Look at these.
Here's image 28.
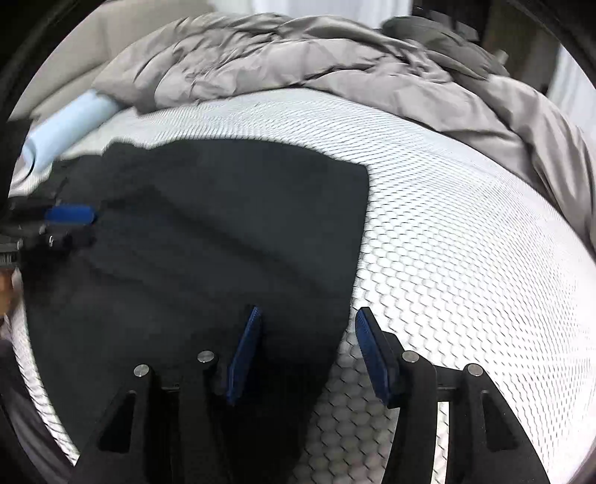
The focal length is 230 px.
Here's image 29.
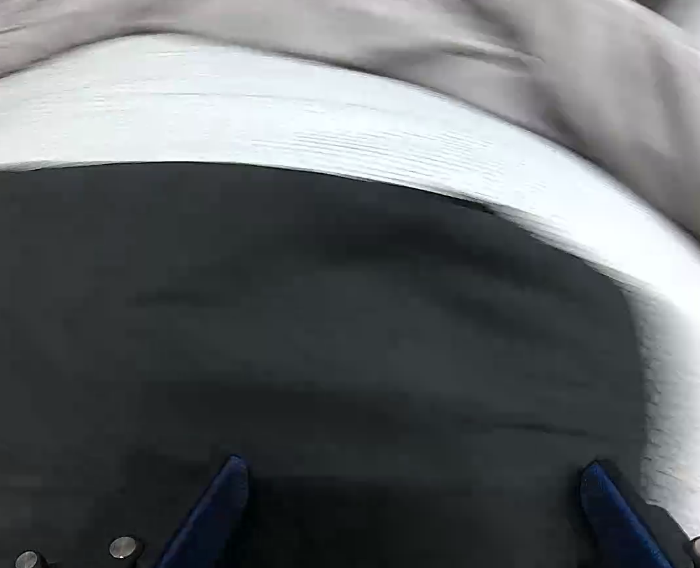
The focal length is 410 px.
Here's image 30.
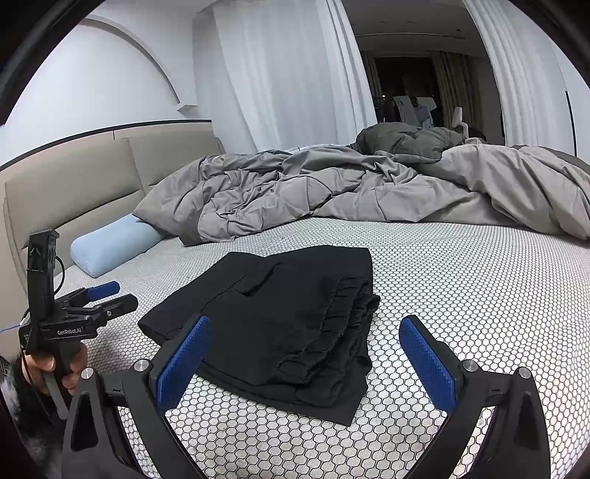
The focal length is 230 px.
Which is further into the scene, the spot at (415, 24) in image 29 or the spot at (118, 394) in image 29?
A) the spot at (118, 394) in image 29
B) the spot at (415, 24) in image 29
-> B
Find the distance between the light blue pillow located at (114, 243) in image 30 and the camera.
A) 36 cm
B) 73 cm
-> B
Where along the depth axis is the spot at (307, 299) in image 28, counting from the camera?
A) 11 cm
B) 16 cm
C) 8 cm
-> B
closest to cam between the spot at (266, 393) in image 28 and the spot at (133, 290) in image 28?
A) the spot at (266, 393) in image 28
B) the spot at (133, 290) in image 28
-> A
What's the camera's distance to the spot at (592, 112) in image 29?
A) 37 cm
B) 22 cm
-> A
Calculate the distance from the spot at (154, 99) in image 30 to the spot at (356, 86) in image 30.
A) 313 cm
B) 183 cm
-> B
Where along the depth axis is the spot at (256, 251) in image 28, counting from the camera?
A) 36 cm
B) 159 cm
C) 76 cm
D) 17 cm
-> D
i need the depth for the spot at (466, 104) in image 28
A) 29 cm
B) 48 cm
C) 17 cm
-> A
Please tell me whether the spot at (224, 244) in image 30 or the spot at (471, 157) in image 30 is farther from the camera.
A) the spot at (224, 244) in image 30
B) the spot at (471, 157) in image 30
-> A
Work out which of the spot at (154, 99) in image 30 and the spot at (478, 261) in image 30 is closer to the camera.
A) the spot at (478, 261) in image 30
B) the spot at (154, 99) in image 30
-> A
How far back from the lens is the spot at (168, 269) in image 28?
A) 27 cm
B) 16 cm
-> B
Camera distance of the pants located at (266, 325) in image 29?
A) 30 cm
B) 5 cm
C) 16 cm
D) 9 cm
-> C
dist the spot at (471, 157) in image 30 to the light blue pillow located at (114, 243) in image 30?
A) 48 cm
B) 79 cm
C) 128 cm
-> C
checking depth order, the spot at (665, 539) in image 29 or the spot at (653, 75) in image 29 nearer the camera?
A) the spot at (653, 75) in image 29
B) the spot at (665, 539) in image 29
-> B
